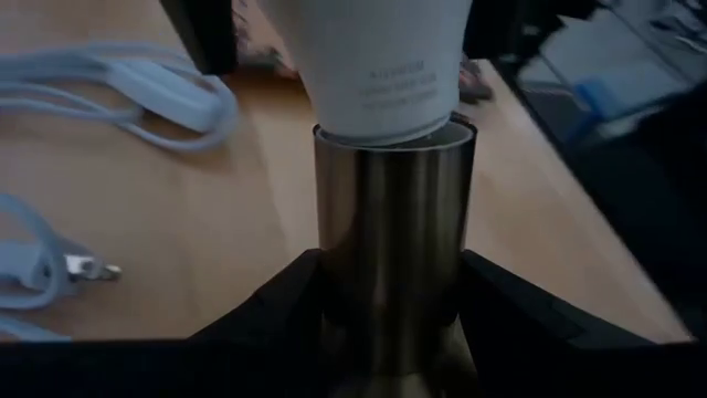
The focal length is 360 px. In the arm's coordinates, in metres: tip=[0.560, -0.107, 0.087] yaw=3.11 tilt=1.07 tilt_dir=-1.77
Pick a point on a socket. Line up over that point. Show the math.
Socket: pixel (392, 232)
Spot straight below the gripper: (389, 264)
Gap right in the image ≈ -0.012 m
Gap up in the image ≈ -0.011 m, after correcting for the viewing angle (in raw pixels, the point is above the landing spot)
Image right, in the arm's axes = (cos(yaw), sin(yaw)) = (cos(3.11), sin(3.11)) = (-1.000, 0.032)
Image up, in the arm's axes = (-sin(yaw), cos(yaw)) = (-0.032, -1.000)
Move = gap right × image right + gap up × image up = -0.012 × (-1.000, 0.032) + (-0.011) × (-0.032, -1.000) = (0.012, 0.011) m
New position = tip + move = (0.560, -0.107) + (0.012, 0.011) = (0.572, -0.096) m
Length of the move = √(0.012² + 0.011²) = 0.016 m
Lined up before the move (within 0.02 m)? 0.016 < 0.02, so yes
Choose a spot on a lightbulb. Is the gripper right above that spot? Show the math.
Lightbulb: pixel (381, 66)
Spot straight below the gripper: (389, 264)
Gap right in the image ≈ -0.023 m
Gap up in the image ≈ 0.004 m
Image right, in the arm's axes = (cos(yaw), sin(yaw)) = (cos(3.11), sin(3.11)) = (-1.000, 0.032)
Image up, in the arm's axes = (-sin(yaw), cos(yaw)) = (-0.032, -1.000)
Move = gap right × image right + gap up × image up = -0.023 × (-1.000, 0.032) + 0.004 × (-0.032, -1.000) = (0.023, -0.005) m
New position = tip + move = (0.560, -0.107) + (0.023, -0.005) = (0.583, -0.112) m
Length of the move = √(0.023² + (-0.005)²) = 0.024 m
Lined up (within 0.02 m)? 0.024 ≥ 0.02, so no
